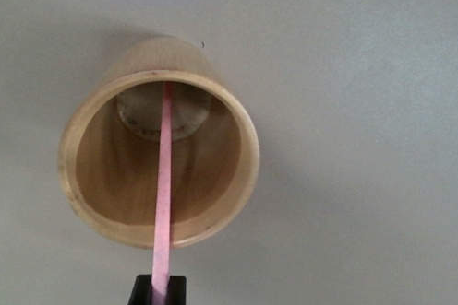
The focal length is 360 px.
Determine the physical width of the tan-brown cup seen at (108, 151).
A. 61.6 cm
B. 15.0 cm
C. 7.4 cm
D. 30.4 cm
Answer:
C. 7.4 cm
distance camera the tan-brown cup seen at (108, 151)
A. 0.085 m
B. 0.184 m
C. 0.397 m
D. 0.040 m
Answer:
B. 0.184 m
